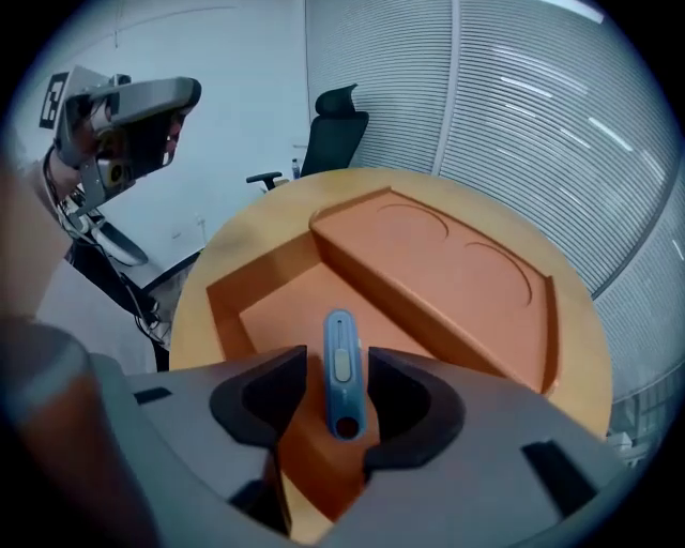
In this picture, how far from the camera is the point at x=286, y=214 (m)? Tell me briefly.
0.322 m, roughly.
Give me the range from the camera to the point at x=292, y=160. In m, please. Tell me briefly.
I'd say 1.304 m.
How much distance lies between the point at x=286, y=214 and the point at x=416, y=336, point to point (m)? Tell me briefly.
Estimated: 0.318 m.
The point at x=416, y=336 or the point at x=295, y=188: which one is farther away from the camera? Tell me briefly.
I'd go with the point at x=295, y=188.
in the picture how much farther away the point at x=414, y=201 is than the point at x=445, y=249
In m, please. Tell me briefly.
Just about 0.061 m.
